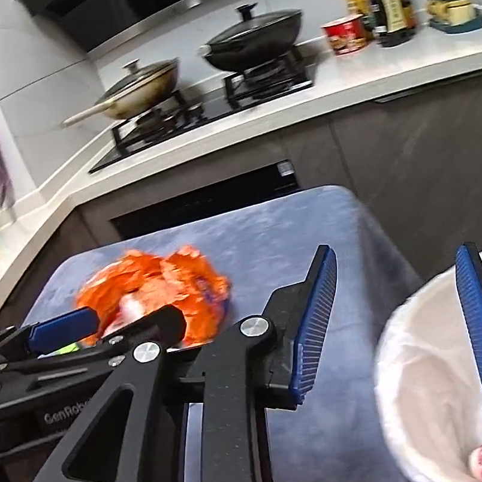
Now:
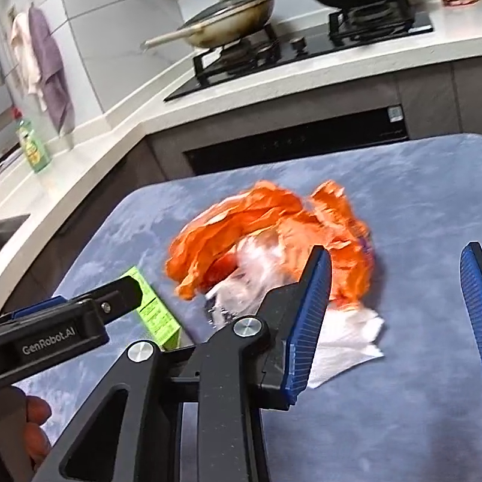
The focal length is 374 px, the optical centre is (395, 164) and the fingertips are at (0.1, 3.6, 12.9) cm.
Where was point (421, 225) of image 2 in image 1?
[269, 275]
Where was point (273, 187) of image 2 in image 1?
[139, 254]
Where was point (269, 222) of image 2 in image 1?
[138, 282]
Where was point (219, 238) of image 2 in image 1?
[108, 296]
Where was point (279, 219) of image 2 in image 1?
[145, 279]
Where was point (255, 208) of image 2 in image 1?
[126, 271]
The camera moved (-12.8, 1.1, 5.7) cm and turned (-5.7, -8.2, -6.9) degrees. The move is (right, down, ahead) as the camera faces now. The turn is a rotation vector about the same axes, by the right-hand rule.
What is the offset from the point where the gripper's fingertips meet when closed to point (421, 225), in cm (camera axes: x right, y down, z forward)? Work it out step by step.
In image 1: (269, 275)
Lens distortion: too large to triangulate
Depth ≈ 38.8 cm
Right of the camera = (x − centre x) × depth / focal length = (421 − 395) × 38.8 / 374 = 2.7 cm
Down from the camera = (y − centre y) × depth / focal length = (225 − 164) × 38.8 / 374 = 6.3 cm
Offset = (right, down, depth) − fingertips = (2.7, 6.3, 38.8) − (0.1, 3.6, 12.9) = (2.6, 2.7, 25.9) cm
Is that point where the fingertips would close? no
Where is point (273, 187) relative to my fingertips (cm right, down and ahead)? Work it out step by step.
In image 1: (139, 254)
Lens distortion: too large to triangulate
Depth ≈ 30.5 cm
Right of the camera ≈ -10.3 cm
Down from the camera ≈ 2.0 cm
Offset = (right, down, depth) − fingertips = (-10.3, 2.0, 30.5) − (0.1, 3.6, 12.9) = (-10.4, -1.6, 17.6) cm
Is that point where the fingertips would close? no
